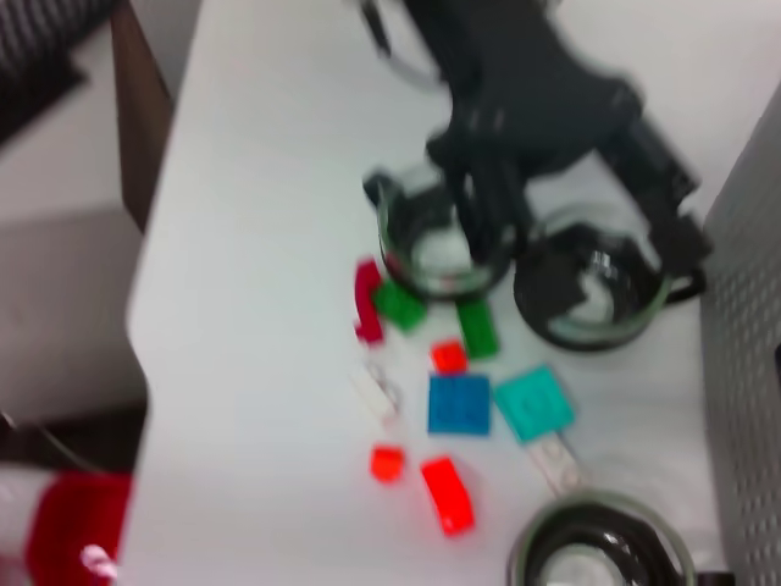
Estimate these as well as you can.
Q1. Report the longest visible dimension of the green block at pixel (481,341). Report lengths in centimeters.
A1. 3.2 cm

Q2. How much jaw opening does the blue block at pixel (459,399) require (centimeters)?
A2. 3.1 cm

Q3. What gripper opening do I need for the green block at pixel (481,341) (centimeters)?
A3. 1.6 cm

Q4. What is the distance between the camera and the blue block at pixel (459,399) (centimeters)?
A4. 38.1 cm

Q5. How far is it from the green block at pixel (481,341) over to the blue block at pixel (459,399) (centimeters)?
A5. 3.5 cm

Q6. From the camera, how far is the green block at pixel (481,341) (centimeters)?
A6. 39.5 cm

